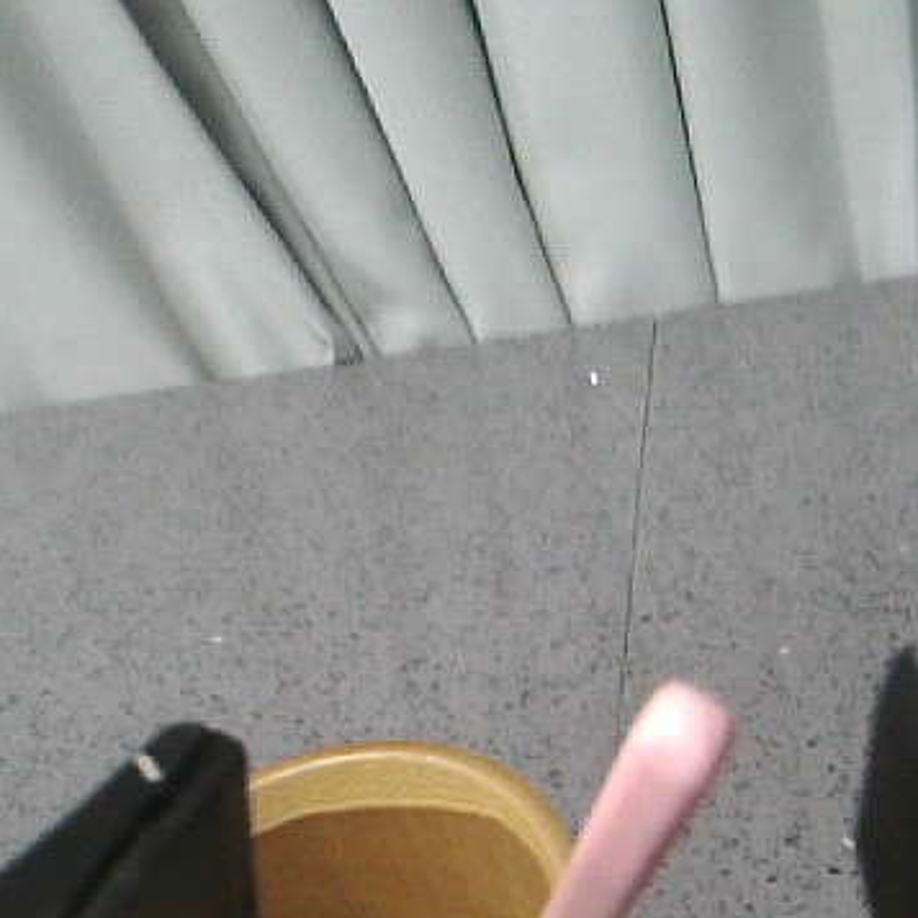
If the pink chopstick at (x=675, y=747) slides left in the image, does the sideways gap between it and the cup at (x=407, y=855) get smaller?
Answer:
yes
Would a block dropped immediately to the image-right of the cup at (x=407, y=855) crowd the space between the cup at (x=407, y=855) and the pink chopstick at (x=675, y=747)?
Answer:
yes
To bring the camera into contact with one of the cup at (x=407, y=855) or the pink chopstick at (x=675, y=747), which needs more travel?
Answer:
the cup
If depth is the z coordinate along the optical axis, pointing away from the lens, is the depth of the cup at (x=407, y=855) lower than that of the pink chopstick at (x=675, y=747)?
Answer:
no
